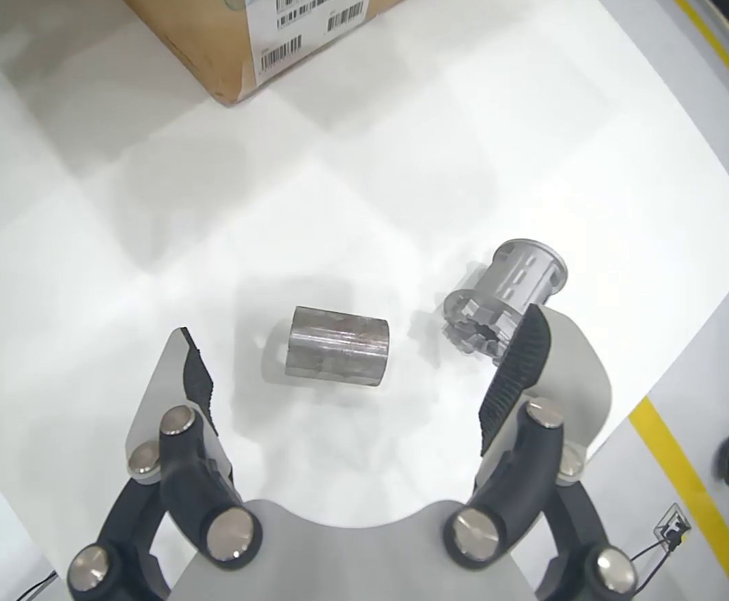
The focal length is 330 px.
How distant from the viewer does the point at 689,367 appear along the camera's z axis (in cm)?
99.2

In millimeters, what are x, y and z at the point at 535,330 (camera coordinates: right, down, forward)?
(47, 9, 91)

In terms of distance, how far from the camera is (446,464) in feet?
0.67

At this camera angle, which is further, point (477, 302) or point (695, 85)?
point (695, 85)

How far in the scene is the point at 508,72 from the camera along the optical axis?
0.26 metres

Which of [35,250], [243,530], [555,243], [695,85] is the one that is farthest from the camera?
[695,85]

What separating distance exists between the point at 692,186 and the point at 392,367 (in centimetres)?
32.4

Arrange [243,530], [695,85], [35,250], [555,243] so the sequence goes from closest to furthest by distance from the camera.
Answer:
1. [243,530]
2. [35,250]
3. [555,243]
4. [695,85]

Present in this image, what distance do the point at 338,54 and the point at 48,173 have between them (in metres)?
0.20

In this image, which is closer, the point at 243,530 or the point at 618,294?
the point at 243,530

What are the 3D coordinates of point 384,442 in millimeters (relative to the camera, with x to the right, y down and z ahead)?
(11, 87, 199)

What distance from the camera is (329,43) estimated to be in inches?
9.12

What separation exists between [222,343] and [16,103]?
20.4 cm

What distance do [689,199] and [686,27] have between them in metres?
1.86

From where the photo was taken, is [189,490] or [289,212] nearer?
[189,490]

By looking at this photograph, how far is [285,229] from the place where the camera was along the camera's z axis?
20.7 cm

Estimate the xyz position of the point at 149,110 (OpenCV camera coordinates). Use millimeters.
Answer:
(-137, -119, 204)

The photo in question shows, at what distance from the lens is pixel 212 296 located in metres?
0.19

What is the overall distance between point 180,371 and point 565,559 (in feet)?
0.35

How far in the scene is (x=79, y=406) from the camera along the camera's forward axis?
174 millimetres

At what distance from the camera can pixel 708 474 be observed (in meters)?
0.95

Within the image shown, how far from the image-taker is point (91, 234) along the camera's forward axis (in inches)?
7.39

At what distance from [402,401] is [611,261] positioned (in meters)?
0.20
